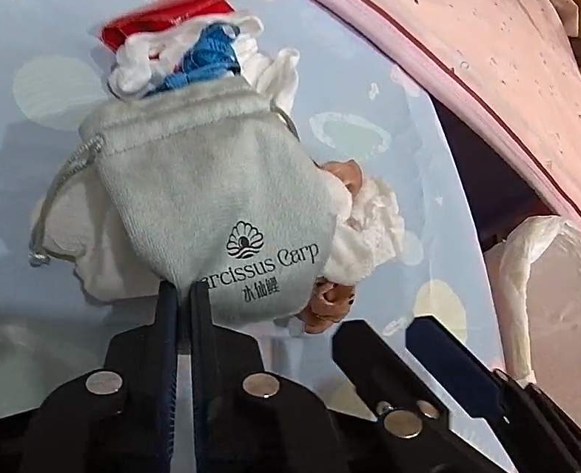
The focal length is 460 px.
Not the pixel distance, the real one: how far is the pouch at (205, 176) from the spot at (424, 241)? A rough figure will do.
Around 0.19 metres.

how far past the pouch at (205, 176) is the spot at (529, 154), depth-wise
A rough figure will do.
Close to 0.26 metres.

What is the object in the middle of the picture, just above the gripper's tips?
A small drawstring pouch

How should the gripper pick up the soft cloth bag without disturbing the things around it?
Pinch a fold of the fabric gently and lift it straight up slowly, so the items next to it aren't dragged along.

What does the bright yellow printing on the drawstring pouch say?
The printing is black, not yellow; it partly reads "arcissus Cart".

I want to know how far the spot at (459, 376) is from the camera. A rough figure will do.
The camera is 0.18 metres from the spot at (459, 376).

